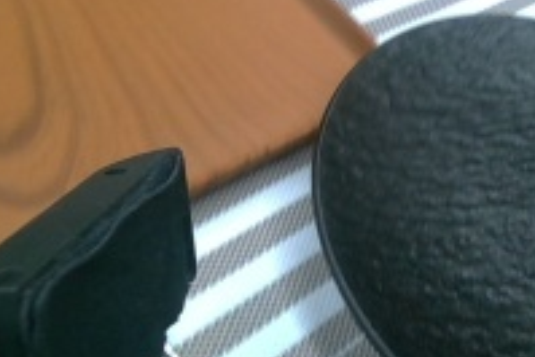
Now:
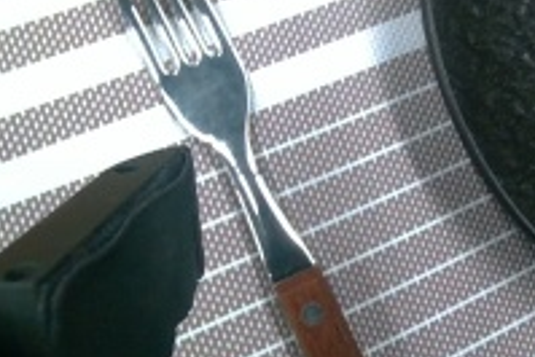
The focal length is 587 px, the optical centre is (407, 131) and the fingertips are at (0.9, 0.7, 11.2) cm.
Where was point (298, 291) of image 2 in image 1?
out of view
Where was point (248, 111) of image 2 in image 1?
out of view
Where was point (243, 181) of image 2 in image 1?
out of view
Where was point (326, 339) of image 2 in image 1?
out of view
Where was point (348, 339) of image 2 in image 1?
out of view
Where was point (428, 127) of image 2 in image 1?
out of view
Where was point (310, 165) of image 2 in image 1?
out of view
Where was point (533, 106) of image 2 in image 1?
[447, 326]
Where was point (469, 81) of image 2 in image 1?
[387, 321]
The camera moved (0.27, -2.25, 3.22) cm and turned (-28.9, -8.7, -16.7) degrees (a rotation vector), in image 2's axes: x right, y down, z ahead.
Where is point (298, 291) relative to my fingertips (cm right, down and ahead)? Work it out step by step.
Match in image 1: out of view, so can't triangulate
Depth: about 15.9 cm
Right of the camera = (x - centre x) * depth / focal length = (298 - 407) * 15.9 / 587 = -3.0 cm
Down from the camera = (y - centre y) * depth / focal length = (291 - 131) * 15.9 / 587 = 4.3 cm
Offset = (right, down, depth) - fingertips = (-3.0, 4.3, 15.9) - (0.9, 0.7, 11.2) = (-3.9, 3.6, 4.7) cm
Would the fingertips close on that exact spot? no
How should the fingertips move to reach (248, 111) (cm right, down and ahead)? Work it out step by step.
Match in image 1: out of view, so can't triangulate
Depth: about 16.6 cm
Right of the camera = (x - centre x) * depth / focal length = (248 - 407) * 16.6 / 587 = -4.5 cm
Down from the camera = (y - centre y) * depth / focal length = (111 - 131) * 16.6 / 587 = -0.6 cm
Offset = (right, down, depth) - fingertips = (-4.5, -0.6, 16.6) - (0.9, 0.7, 11.2) = (-5.4, -1.3, 5.4) cm
Would the fingertips close on that exact spot? no
